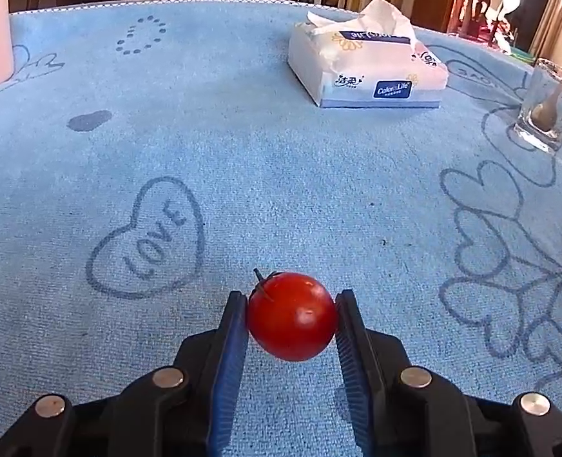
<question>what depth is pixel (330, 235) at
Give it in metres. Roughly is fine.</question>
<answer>about 0.21 m</answer>
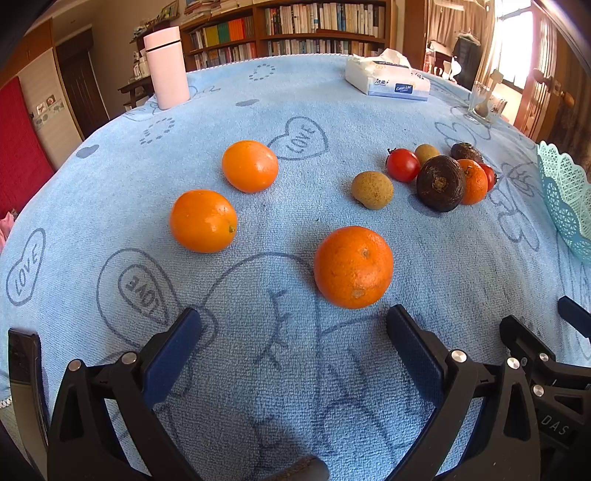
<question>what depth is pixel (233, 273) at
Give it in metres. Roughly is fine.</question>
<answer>about 0.12 m</answer>
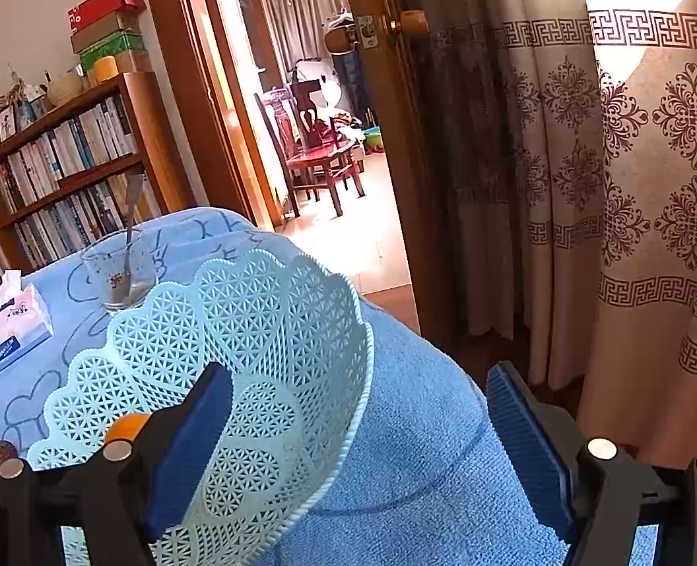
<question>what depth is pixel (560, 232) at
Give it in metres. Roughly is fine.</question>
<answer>about 0.73 m</answer>
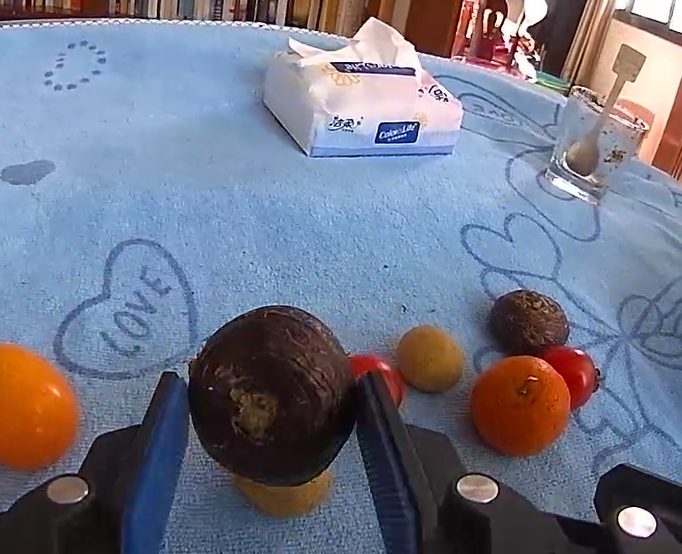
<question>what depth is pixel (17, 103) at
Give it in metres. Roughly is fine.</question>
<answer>about 0.33 m</answer>
